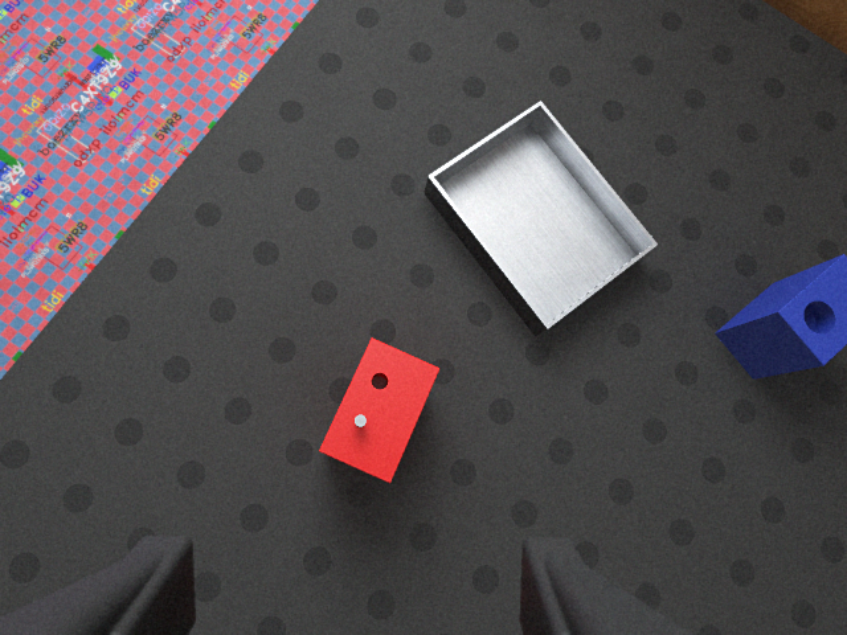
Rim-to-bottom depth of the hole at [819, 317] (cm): 1.9
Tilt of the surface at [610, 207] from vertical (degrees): 0
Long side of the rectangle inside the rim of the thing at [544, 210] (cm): 13.6
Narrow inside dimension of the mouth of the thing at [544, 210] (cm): 10.4
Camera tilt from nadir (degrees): 13
